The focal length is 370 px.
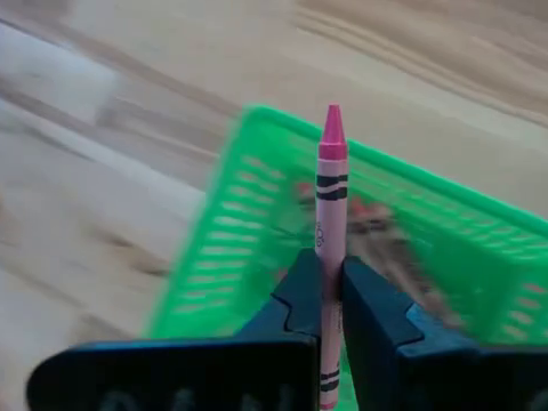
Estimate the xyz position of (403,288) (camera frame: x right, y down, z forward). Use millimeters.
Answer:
(63, 40, 175)

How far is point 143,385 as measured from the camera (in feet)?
0.124

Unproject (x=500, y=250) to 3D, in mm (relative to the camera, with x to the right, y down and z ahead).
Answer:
(108, 21, 167)

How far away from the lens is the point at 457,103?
0.182 meters

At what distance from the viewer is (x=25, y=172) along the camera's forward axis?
9.52 inches

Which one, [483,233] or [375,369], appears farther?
[483,233]

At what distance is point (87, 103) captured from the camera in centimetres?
23.4

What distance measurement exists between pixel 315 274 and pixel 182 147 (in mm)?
152

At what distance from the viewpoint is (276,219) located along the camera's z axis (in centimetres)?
19.9

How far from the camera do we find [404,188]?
147 millimetres

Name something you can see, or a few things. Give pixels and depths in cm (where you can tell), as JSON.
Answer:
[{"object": "green bin", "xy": [525, 257]}, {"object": "pink crayon", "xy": [329, 217], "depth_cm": 9.3}]

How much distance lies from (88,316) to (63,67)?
15.3 cm

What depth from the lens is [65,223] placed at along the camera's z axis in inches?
9.17

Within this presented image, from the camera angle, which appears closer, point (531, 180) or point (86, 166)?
point (531, 180)

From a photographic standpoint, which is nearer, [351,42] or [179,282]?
[179,282]

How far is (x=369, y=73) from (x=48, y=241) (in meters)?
0.213

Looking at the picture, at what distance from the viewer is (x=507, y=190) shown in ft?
0.570

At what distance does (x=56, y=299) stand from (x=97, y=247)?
0.136 ft
